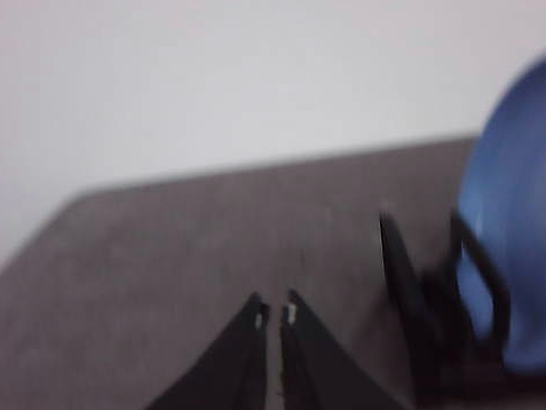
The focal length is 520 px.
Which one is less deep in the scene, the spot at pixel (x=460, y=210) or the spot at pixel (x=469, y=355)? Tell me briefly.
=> The spot at pixel (x=469, y=355) is the nearer one.
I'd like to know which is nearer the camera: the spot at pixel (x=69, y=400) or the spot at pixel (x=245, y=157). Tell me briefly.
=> The spot at pixel (x=69, y=400), I think.
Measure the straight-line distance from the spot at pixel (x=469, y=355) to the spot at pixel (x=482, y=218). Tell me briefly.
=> Looks like 12.4 centimetres.
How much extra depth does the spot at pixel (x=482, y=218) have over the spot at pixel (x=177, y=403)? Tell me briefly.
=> Something like 32.6 centimetres.
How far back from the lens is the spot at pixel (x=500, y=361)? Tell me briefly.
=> Approximately 31.2 centimetres.
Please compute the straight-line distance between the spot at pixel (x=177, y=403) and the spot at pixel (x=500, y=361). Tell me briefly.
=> It comes to 28.3 centimetres.
